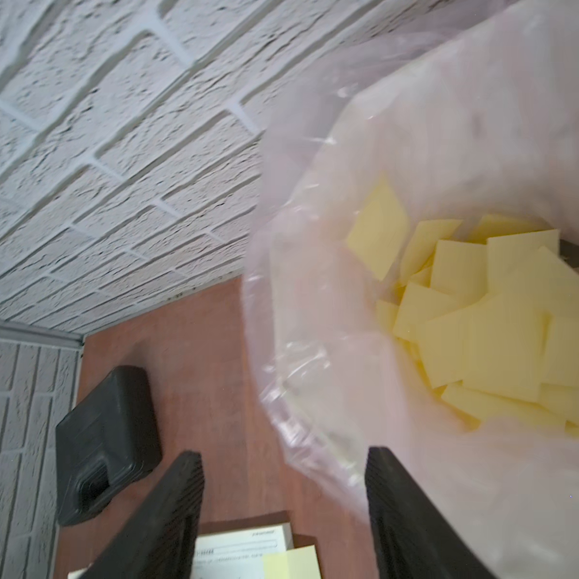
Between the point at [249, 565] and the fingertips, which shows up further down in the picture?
the point at [249, 565]
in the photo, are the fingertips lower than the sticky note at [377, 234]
yes
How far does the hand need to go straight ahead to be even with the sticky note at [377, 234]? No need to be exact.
15 cm
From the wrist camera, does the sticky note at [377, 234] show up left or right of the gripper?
right
